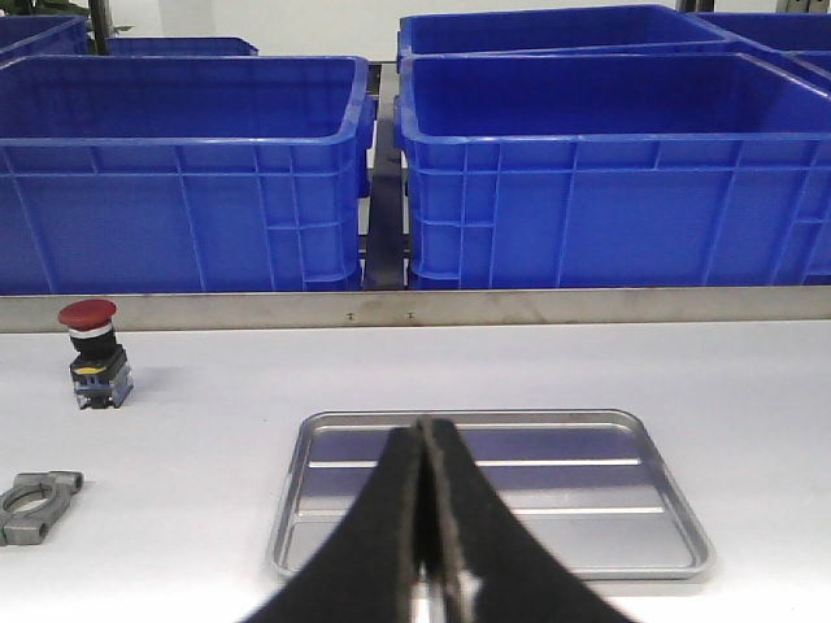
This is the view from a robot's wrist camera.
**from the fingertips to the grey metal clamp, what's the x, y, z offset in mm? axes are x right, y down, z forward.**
(-219, 95, 240)

